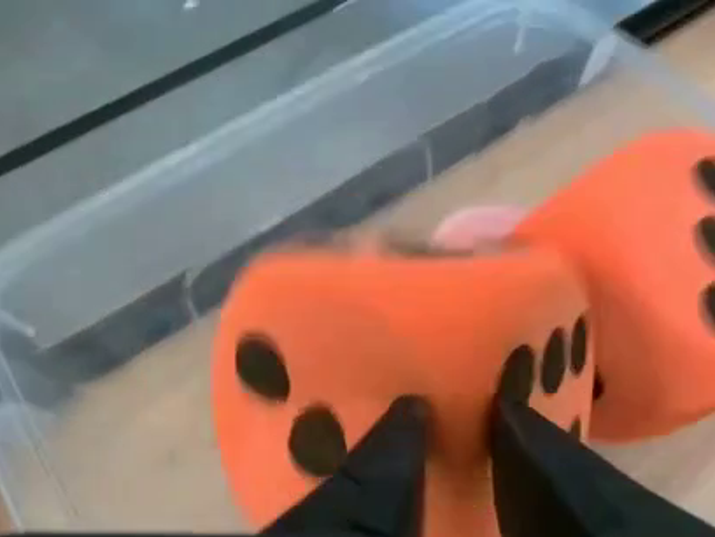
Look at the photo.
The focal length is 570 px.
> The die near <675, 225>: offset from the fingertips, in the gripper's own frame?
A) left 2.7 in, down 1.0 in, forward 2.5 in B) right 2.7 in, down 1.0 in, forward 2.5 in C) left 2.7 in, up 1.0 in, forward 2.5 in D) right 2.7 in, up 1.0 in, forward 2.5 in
D
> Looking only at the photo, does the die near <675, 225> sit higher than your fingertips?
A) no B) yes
B
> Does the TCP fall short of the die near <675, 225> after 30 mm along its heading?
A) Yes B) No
A
